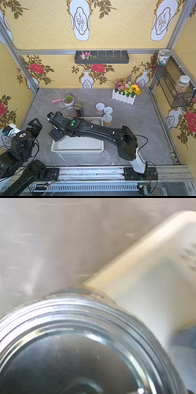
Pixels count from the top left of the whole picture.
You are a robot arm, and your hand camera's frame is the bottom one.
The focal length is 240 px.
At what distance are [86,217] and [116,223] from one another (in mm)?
39

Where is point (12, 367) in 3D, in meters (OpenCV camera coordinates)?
(-0.031, 0.023, 0.084)

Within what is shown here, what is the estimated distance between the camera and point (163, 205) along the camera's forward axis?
0.305 metres

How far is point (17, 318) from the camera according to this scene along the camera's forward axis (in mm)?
83

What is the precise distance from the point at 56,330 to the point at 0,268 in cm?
23.1

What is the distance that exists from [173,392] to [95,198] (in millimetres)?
263

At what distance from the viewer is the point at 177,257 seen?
0.282 m

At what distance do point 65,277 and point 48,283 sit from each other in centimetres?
2.2

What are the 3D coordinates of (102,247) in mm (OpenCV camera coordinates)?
(5, -56, 294)

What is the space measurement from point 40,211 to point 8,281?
0.310ft

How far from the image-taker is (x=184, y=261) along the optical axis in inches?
10.76

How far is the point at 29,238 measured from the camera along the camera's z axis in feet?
0.959

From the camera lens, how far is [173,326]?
28.2 cm

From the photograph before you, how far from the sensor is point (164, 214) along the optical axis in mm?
303

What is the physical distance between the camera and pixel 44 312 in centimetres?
8.4

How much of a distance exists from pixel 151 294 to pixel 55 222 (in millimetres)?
143

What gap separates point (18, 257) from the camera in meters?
0.288

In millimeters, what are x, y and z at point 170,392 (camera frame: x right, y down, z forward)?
(23, 29, 87)
